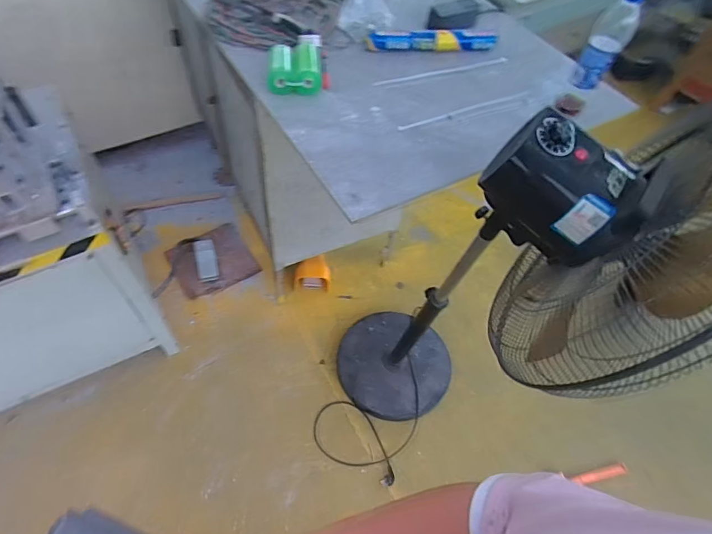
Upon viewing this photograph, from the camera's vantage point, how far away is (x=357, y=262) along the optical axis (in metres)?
1.839

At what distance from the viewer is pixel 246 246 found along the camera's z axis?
72.81 inches

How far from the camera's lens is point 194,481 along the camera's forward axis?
1289 mm

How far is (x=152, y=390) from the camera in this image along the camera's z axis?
1422mm

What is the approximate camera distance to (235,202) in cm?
181.6

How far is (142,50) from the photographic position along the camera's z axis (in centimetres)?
184.5

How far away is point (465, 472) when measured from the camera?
1.419 metres

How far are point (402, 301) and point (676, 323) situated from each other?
1428 millimetres

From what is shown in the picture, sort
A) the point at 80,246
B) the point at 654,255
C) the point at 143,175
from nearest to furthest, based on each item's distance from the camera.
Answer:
1. the point at 654,255
2. the point at 80,246
3. the point at 143,175

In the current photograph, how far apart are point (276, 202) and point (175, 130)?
113.9cm

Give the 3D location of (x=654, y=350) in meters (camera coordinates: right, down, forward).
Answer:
(0.304, 0.089, 0.461)

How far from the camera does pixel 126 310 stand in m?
1.256

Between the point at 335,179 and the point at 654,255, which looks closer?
the point at 654,255

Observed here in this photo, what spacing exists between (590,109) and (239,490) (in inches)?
57.74

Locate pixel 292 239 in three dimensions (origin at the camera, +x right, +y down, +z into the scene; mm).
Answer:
(-223, -87, 1437)

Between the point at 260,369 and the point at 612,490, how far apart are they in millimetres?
1271

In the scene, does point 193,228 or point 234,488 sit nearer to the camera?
point 234,488

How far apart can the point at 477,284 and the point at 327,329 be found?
61.8cm

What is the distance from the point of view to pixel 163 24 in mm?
1845

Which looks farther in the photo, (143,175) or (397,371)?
(143,175)

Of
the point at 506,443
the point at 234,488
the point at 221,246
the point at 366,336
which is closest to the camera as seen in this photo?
the point at 234,488

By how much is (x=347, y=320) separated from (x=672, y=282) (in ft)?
4.463

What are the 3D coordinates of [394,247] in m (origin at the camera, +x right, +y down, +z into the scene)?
(0.155, -0.074, 1.861)
